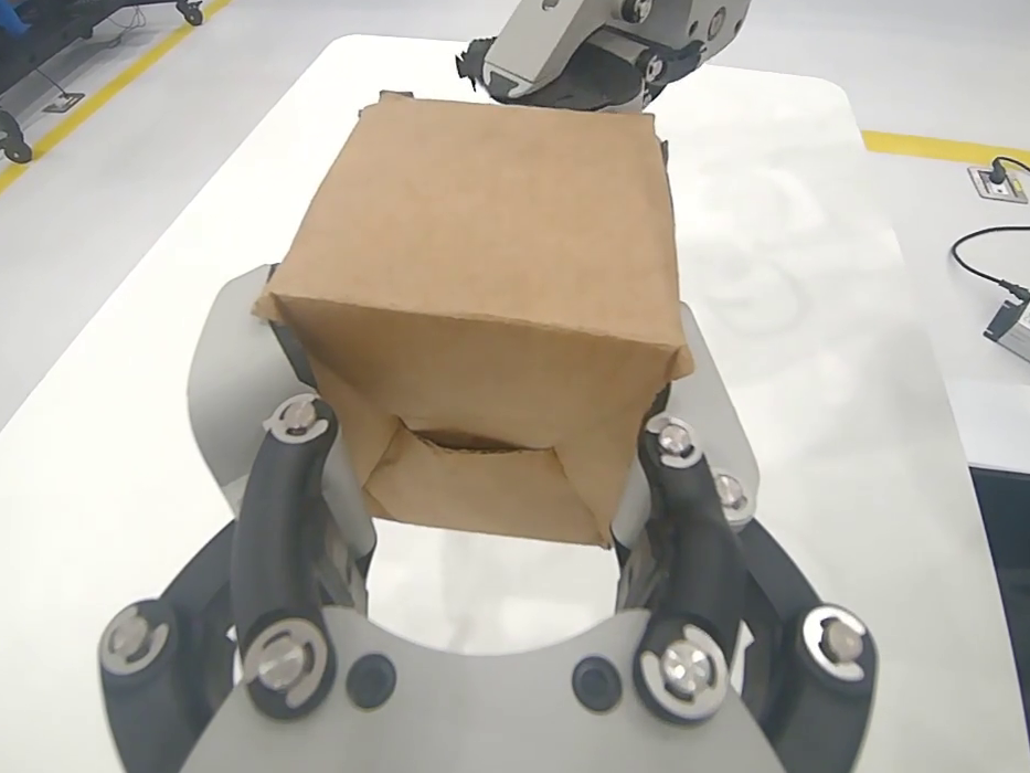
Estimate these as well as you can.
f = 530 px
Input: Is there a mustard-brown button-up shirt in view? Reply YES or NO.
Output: NO
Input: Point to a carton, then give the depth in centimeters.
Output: <488, 290>, 10 cm
